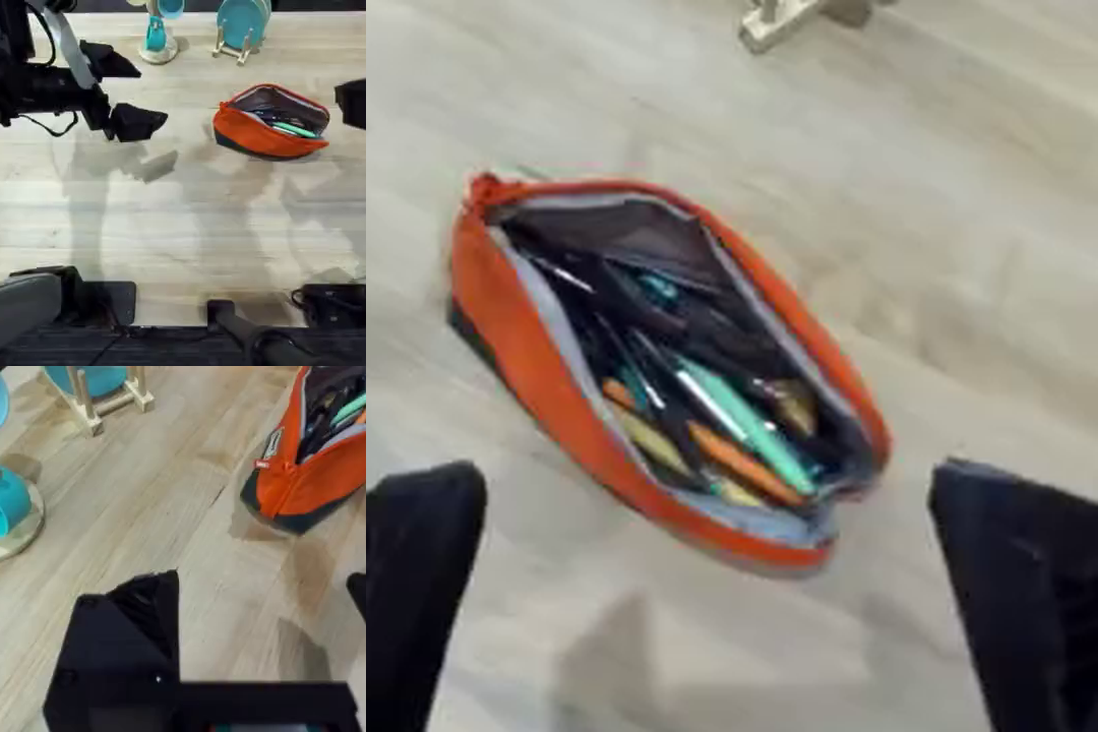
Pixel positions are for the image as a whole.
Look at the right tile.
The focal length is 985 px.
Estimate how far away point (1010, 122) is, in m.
0.55
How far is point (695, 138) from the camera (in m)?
0.53
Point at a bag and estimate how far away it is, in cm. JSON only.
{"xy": [666, 364], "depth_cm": 45.7}
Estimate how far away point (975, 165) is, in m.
0.54
